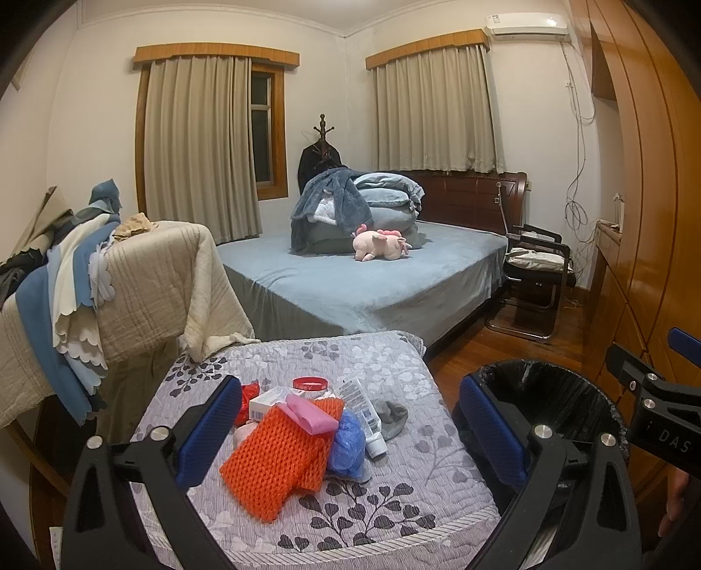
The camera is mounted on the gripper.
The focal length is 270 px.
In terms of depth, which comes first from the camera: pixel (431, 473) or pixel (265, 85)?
pixel (431, 473)

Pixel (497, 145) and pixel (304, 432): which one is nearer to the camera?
pixel (304, 432)

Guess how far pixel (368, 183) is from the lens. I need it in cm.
158 centimetres

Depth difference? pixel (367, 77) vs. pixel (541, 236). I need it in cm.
95 centimetres

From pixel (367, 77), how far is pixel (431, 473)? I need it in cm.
373 centimetres

